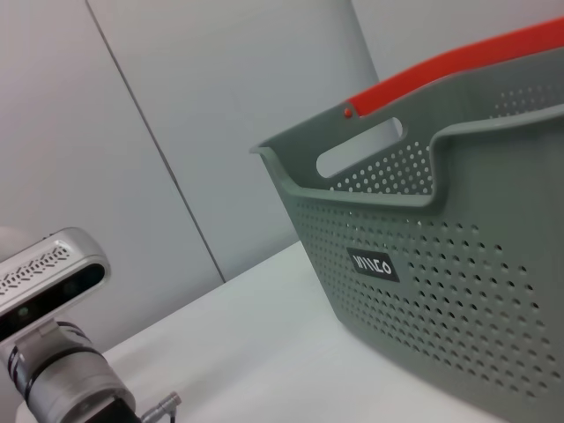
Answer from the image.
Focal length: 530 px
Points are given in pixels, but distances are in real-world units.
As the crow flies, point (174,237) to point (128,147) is 6 inches.
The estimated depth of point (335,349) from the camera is 20 inches.
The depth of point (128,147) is 30 inches.
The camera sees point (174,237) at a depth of 32 inches.
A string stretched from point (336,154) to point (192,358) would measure 16 inches.
